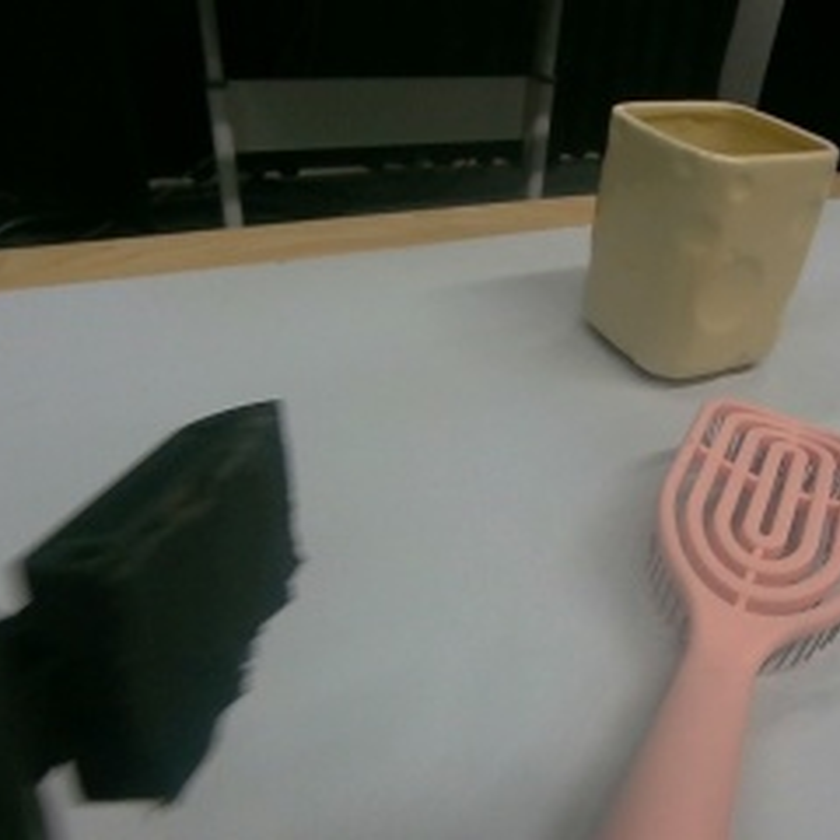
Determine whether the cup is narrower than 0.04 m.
nope

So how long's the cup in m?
0.139

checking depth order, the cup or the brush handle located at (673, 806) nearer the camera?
brush handle

